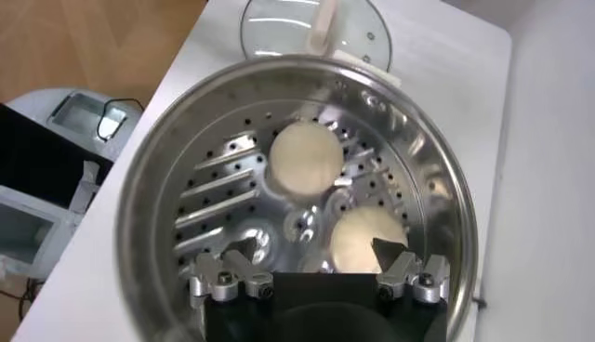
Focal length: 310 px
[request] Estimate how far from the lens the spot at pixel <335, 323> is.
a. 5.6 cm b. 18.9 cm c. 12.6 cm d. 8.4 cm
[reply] c
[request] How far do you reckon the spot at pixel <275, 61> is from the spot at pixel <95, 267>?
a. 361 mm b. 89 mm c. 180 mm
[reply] a
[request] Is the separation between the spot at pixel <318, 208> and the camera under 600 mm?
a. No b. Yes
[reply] b
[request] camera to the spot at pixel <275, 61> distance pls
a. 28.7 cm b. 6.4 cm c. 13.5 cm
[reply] a
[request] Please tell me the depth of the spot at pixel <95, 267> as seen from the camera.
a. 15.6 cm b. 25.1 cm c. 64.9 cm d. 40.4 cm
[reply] d
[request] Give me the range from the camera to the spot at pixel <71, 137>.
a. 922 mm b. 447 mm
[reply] a
